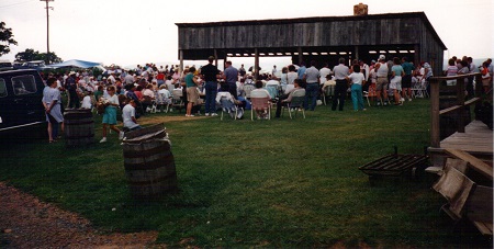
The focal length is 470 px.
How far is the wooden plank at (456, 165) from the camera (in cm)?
562.9
